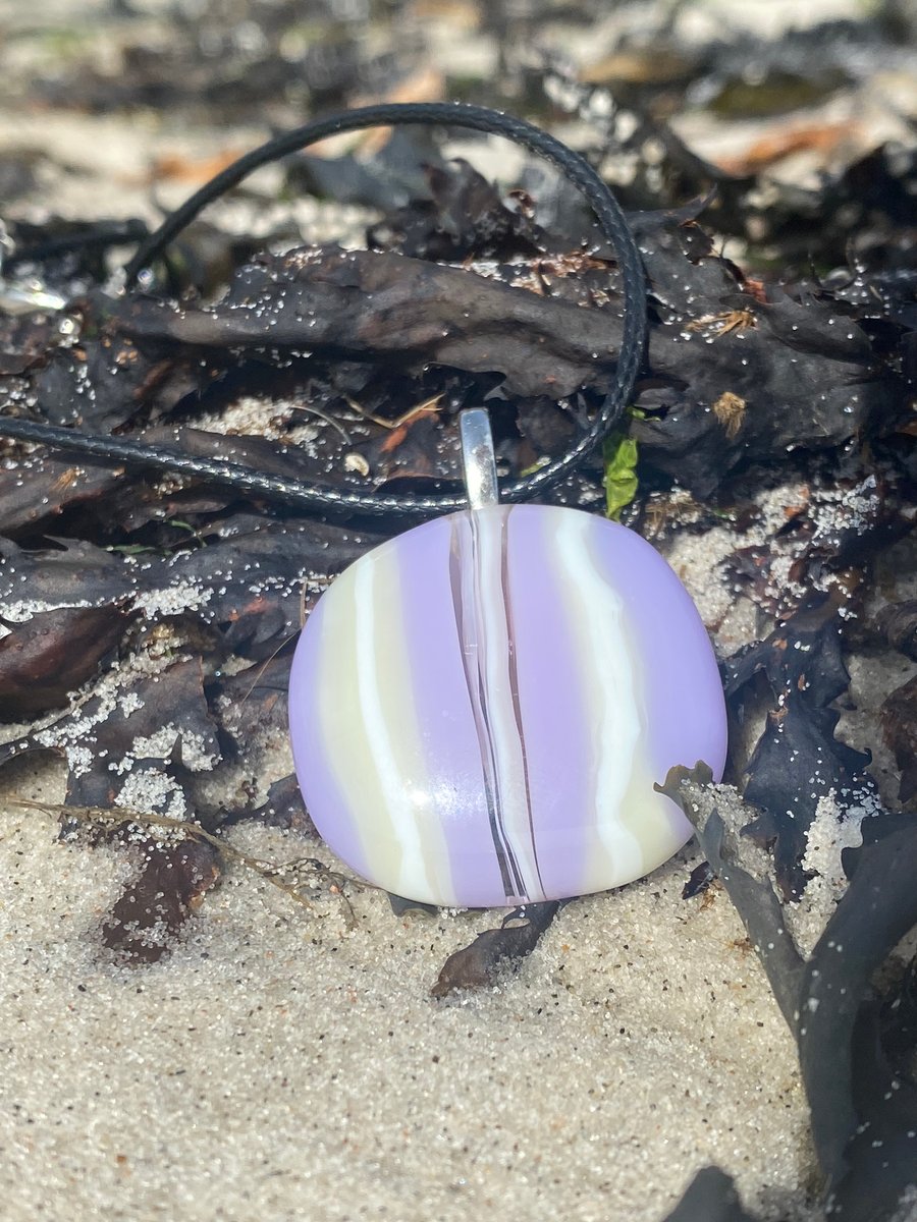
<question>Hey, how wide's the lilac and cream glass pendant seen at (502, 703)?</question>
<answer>3.4 centimeters</answer>
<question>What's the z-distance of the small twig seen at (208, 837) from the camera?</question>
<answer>11.4 centimeters</answer>
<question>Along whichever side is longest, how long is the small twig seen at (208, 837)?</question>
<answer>3.0 centimeters</answer>
